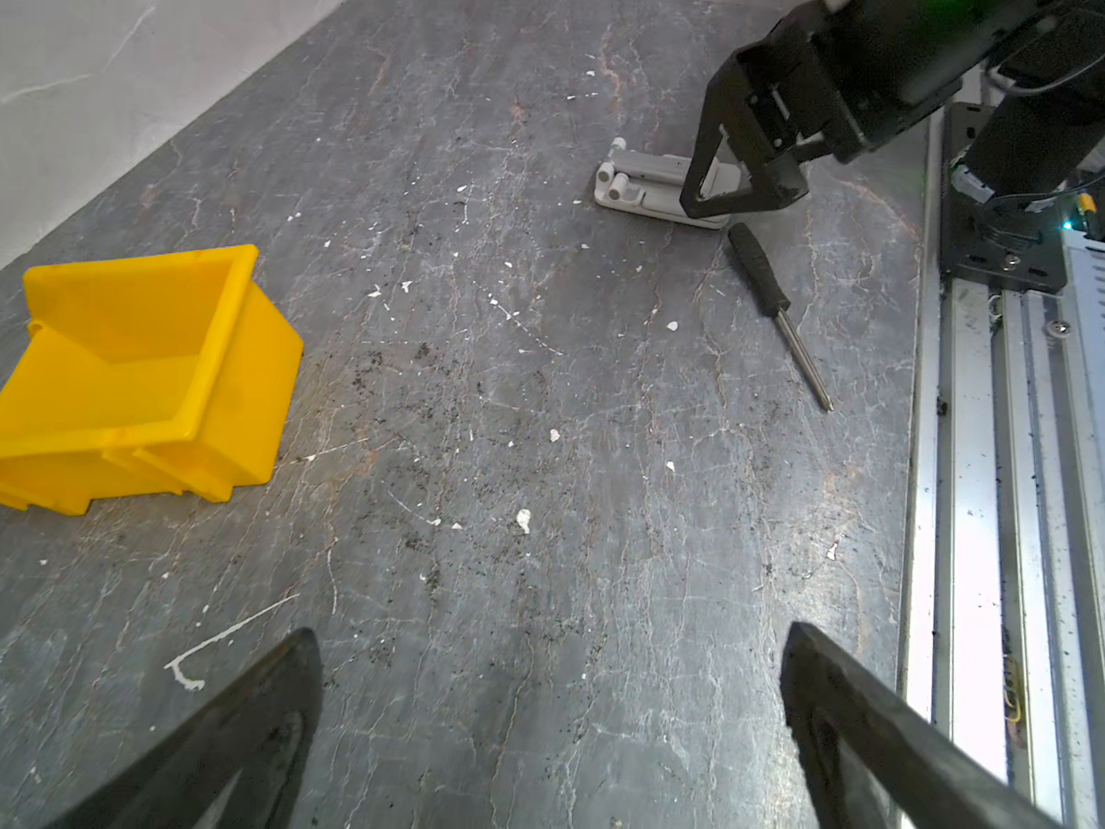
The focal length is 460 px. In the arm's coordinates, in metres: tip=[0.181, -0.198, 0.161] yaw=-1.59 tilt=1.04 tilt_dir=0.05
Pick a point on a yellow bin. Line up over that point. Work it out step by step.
Yellow bin: at (146, 395)
Spot straight below the gripper: (584, 693)
Gap right in the picture ~ -0.297 m
Gap up in the picture ~ 0.168 m
Picture right, in the arm's axes = (cos(yaw), sin(yaw)) = (cos(-1.59), sin(-1.59)) = (-0.019, -1.000)
Picture up, in the arm's axes = (-sin(yaw), cos(yaw)) = (1.000, -0.019)
Move = gap right * picture right + gap up * picture up = -0.297 * (-0.019, -1.000) + 0.168 * (1.000, -0.019) = (0.174, 0.294) m
Goal = tip + move = (0.181, -0.198) + (0.174, 0.294) = (0.355, 0.096) m
Length of the move = sqrt(0.174**2 + 0.294**2) = 0.342 m
Lined up before the move (within 0.02 m)? 0.342 >= 0.02, so no
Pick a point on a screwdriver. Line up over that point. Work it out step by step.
Screwdriver: at (771, 300)
Spot straight below the gripper: (584, 693)
Gap right in the picture ~ 0.137 m
Gap up in the picture ~ 0.212 m
Picture right, in the arm's axes = (cos(yaw), sin(yaw)) = (cos(-1.59), sin(-1.59)) = (-0.019, -1.000)
Picture up, in the arm's axes = (-sin(yaw), cos(yaw)) = (1.000, -0.019)
Move = gap right * picture right + gap up * picture up = 0.137 * (-0.019, -1.000) + 0.212 * (1.000, -0.019) = (0.209, -0.141) m
Goal = tip + move = (0.181, -0.198) + (0.209, -0.141) = (0.390, -0.339) m
Length of the move = sqrt(0.209**2 + (-0.141)**2) = 0.252 m
Lined up before the move (within 0.02 m)? 0.252 >= 0.02, so no
